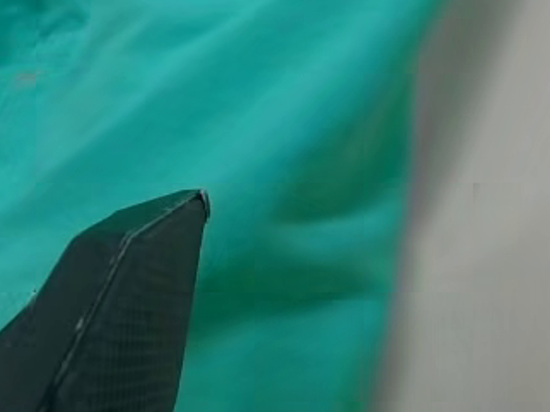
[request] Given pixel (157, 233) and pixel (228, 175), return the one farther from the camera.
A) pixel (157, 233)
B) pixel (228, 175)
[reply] B)
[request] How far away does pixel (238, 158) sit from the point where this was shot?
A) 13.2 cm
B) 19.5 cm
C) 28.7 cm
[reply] A)
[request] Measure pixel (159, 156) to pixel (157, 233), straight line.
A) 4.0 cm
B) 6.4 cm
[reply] B)
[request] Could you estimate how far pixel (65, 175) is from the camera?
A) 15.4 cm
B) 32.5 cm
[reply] A)
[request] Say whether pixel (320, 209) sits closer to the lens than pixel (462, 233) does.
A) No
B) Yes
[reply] B)
